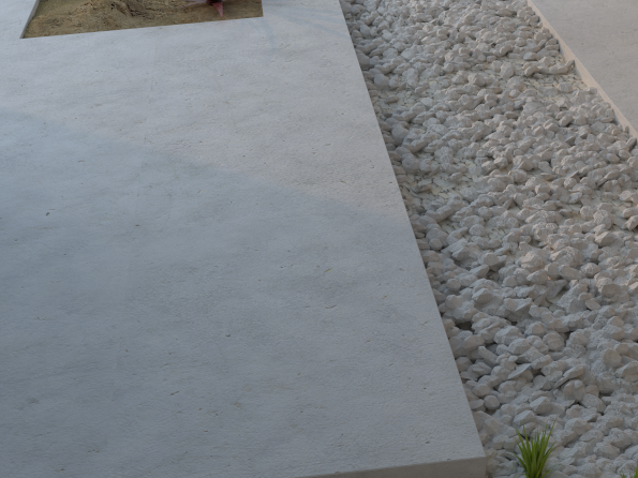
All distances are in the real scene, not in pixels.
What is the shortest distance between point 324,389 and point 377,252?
55 cm

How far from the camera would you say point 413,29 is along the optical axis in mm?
4023

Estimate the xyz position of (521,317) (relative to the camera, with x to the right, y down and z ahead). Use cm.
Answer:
(51, 20, 238)

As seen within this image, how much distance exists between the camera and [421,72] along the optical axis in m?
3.74

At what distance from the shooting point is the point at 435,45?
12.7 feet

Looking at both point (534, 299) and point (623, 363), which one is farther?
point (534, 299)

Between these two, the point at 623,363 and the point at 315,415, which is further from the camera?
the point at 623,363

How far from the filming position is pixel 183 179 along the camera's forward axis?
291 centimetres

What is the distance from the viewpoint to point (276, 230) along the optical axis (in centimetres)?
263

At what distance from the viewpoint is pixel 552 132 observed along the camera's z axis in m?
3.18

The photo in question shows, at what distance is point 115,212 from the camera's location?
2.77m

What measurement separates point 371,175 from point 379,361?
86cm

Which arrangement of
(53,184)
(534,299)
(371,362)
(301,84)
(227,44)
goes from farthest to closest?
(227,44)
(301,84)
(53,184)
(534,299)
(371,362)

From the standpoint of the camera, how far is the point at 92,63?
3717 millimetres

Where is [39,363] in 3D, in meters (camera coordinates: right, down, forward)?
(-0.66, 0.29, 2.21)

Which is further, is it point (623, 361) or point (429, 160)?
point (429, 160)

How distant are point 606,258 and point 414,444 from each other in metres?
0.94

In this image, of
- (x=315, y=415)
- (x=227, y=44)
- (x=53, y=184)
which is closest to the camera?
(x=315, y=415)

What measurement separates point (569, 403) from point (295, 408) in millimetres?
622

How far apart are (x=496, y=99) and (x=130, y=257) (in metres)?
1.53

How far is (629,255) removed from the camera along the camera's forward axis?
102 inches

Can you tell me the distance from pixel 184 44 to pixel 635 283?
83.9 inches

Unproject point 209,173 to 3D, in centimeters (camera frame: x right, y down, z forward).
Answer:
(-34, -20, 293)
